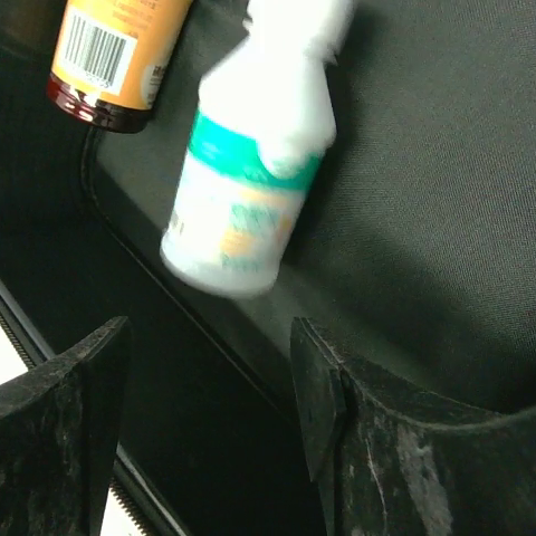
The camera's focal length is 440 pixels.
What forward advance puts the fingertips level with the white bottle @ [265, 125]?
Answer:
3.3 cm
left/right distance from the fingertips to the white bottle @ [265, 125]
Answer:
1.7 cm to the right
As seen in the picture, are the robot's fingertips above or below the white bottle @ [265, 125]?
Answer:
below
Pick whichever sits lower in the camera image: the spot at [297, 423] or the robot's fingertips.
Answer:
the spot at [297, 423]
